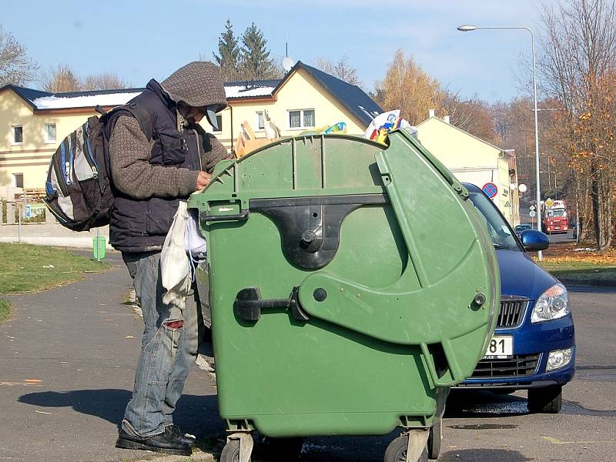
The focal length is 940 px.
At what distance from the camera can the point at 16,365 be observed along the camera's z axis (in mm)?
8805

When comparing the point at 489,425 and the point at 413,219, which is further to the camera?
the point at 489,425

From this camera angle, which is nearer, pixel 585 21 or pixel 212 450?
pixel 212 450

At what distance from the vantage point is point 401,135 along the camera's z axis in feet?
15.3

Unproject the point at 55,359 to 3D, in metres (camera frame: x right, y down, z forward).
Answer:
(-2.52, 1.28, 9.38)

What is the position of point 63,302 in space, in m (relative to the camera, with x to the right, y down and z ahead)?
(-4.14, 1.22, 15.86)

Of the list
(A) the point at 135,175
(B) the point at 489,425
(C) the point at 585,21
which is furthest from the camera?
(C) the point at 585,21

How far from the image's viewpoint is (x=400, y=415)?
15.1 feet

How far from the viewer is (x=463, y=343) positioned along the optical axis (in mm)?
4531

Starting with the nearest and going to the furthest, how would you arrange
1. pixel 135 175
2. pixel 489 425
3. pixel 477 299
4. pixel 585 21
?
1. pixel 477 299
2. pixel 135 175
3. pixel 489 425
4. pixel 585 21

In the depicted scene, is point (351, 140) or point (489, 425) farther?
point (489, 425)

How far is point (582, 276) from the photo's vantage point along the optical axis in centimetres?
2461

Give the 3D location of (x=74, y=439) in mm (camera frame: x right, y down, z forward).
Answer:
(-1378, 1228, 5527)

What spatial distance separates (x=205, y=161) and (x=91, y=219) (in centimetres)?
80

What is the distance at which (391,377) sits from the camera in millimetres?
4590

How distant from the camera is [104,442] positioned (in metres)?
5.48

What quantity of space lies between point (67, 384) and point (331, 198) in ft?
13.2

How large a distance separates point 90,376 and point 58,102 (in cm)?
5885

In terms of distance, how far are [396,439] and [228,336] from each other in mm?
992

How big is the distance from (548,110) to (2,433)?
38.6 meters

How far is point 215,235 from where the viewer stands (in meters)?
4.79

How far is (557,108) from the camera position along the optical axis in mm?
40875

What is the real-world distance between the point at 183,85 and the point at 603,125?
35367 millimetres
